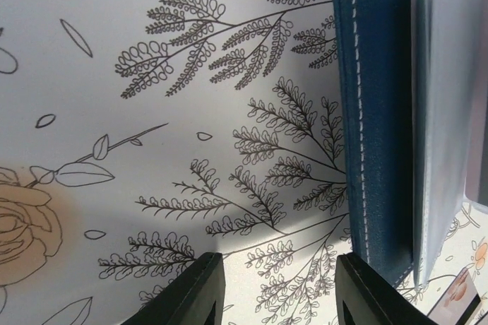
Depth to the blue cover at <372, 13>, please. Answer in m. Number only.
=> 0.068
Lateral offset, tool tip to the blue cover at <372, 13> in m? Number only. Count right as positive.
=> 0.020
